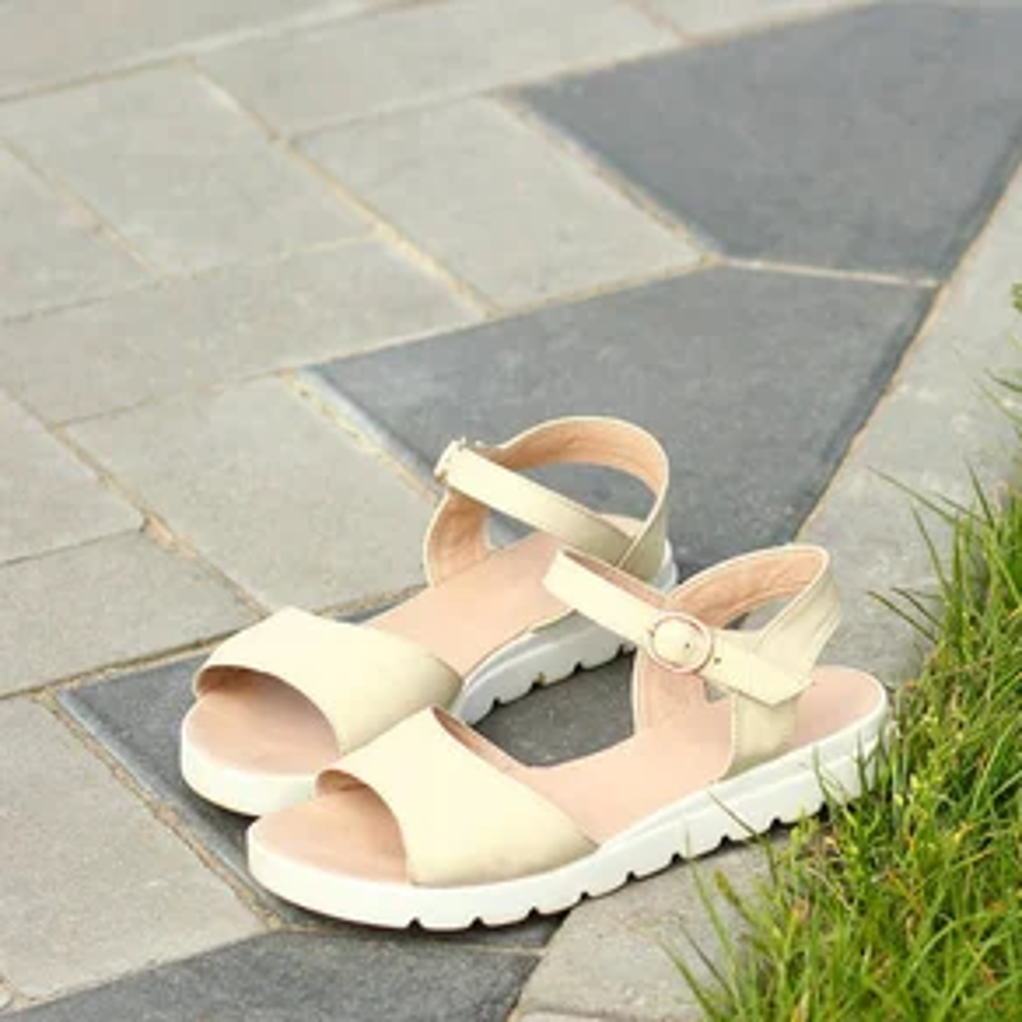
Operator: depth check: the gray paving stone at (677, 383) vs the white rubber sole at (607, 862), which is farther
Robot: the gray paving stone
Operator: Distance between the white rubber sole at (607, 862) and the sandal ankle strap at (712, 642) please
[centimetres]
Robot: 9 centimetres
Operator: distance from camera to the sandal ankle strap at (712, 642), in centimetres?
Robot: 144 centimetres
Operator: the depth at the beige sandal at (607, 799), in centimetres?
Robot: 147 centimetres
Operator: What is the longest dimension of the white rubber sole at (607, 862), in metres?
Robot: 0.23 metres
